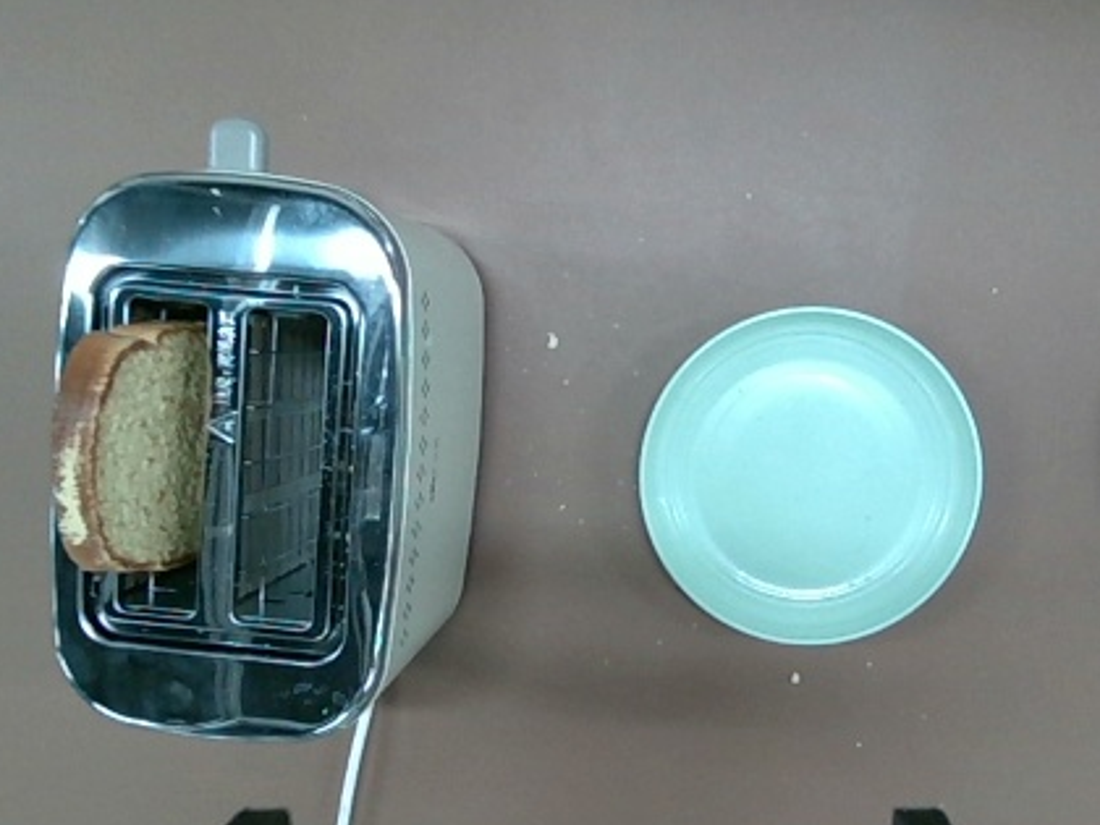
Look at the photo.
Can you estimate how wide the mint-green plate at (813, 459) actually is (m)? Approximately 0.198m.
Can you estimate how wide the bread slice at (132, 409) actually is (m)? Approximately 0.066m.
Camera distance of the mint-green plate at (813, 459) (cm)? Approximately 60.5cm.
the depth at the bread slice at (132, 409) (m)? Approximately 0.410m.
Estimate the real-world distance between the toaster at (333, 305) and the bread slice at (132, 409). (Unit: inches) Approximately 3.6in.
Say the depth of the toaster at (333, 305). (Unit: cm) Approximately 42.7cm.
